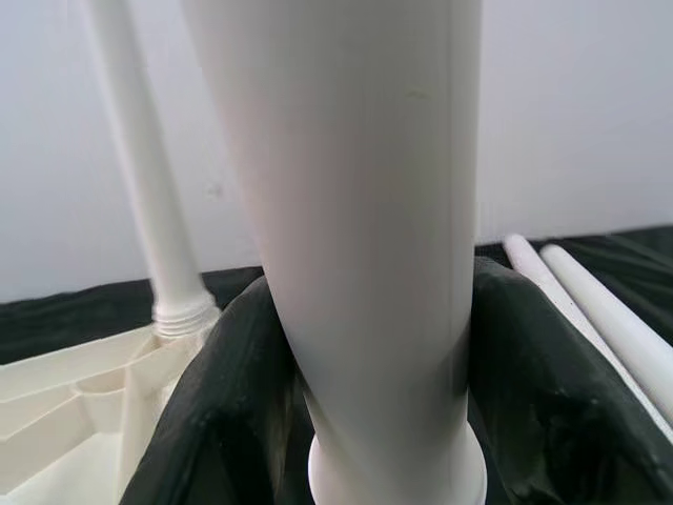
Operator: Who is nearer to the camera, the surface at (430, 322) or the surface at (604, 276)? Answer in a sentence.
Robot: That would be the surface at (430, 322).
